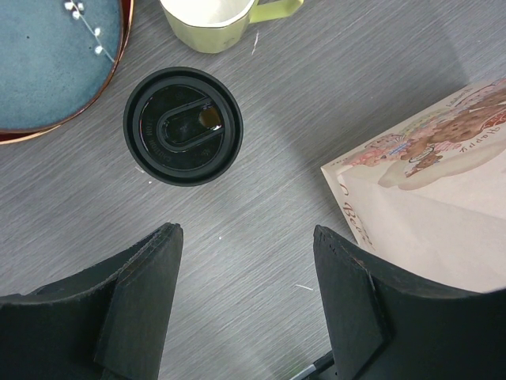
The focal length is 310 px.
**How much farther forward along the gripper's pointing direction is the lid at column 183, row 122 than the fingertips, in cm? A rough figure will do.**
10 centimeters

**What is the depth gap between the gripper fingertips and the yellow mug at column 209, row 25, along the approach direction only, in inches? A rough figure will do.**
6 inches

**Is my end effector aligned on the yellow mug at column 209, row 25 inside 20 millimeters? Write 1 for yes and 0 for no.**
0

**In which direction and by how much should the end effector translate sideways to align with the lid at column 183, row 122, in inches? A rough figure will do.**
2 inches to the left

